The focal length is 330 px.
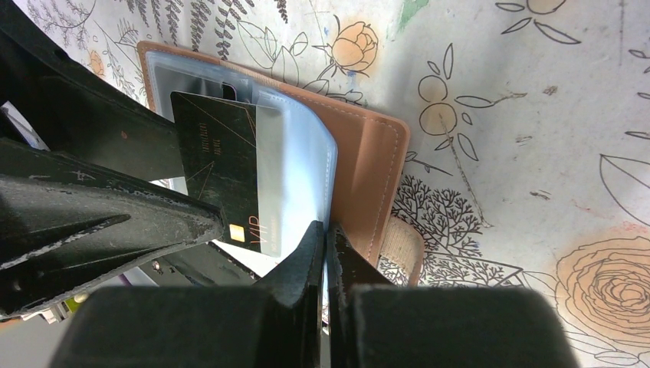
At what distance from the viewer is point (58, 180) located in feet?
0.345

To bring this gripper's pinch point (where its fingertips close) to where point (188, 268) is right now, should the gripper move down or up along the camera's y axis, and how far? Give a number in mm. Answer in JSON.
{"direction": "down", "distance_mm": 52}

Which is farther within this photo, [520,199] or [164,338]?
[520,199]

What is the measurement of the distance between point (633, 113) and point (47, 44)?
0.671 feet

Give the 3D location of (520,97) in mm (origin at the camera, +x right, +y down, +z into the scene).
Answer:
(55, -26, 94)

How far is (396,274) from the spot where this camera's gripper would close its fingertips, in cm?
3.7

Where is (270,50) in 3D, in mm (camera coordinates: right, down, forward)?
(-25, -58, 140)

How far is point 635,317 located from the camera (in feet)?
0.326

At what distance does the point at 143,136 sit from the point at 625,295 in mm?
193

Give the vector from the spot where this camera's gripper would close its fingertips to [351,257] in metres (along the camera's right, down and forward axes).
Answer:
(0.008, 0.002, -0.051)

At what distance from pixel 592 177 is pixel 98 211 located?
15.9cm

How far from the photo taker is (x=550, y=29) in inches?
3.31

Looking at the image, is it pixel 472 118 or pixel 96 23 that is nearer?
pixel 472 118

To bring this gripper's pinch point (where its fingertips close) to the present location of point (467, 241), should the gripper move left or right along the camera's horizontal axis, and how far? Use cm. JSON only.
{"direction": "right", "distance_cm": 5.2}

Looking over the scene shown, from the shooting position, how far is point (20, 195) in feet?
0.345

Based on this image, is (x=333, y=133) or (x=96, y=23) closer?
(x=333, y=133)

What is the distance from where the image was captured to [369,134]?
4.91 inches

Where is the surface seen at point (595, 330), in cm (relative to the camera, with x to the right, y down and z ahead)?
(8.8, 4.7, 10.8)

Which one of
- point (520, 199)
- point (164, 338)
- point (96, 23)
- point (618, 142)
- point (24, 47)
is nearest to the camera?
point (164, 338)

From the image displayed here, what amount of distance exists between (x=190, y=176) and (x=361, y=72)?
0.101m

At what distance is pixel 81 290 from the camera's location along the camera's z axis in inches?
5.04

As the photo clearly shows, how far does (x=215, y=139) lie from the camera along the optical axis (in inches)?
5.97

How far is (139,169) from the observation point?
16.6 cm

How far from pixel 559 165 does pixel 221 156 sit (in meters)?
0.132

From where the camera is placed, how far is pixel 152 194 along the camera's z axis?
12.3 centimetres

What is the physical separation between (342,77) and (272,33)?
0.037m

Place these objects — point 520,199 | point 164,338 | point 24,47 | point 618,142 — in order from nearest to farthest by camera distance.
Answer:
point 164,338 < point 618,142 < point 520,199 < point 24,47
